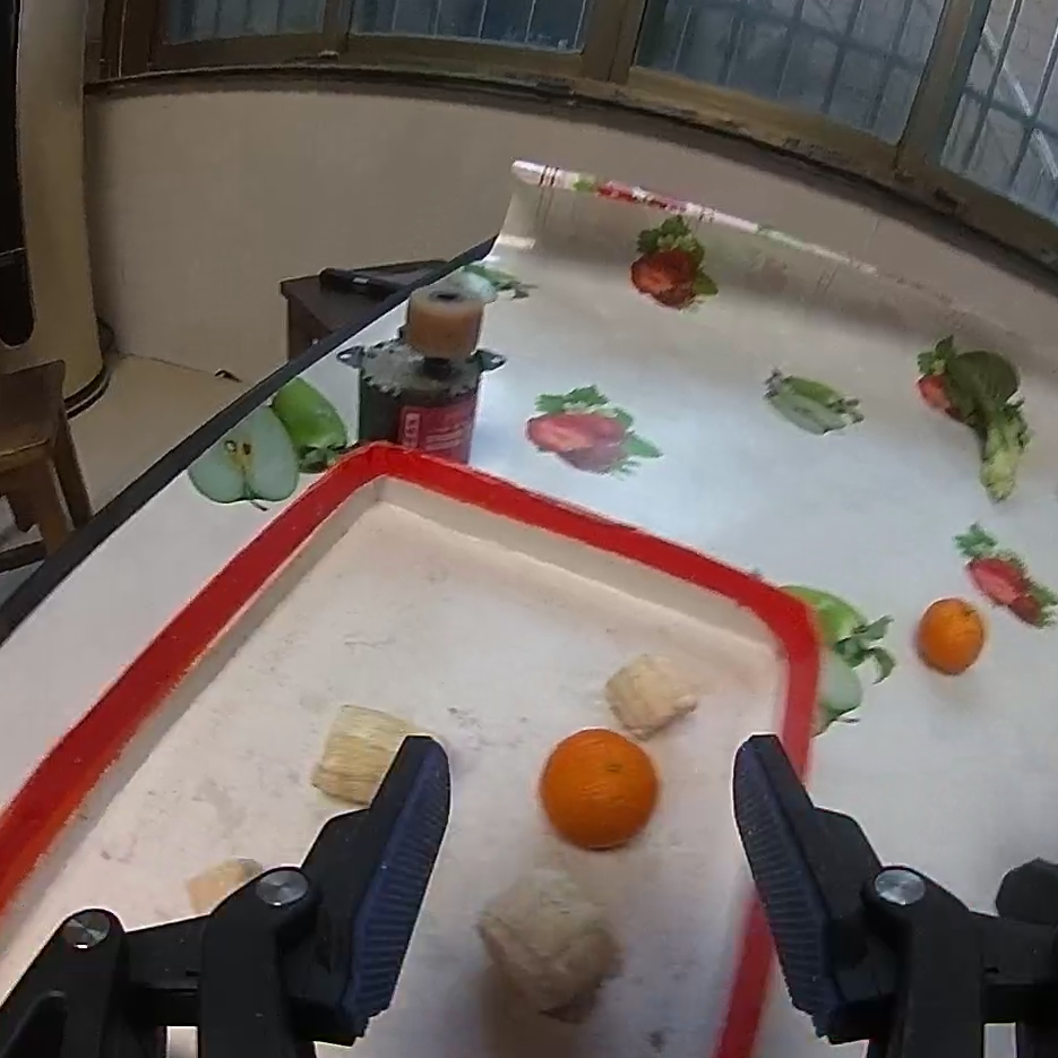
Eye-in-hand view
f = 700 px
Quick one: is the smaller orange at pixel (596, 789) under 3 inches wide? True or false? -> true
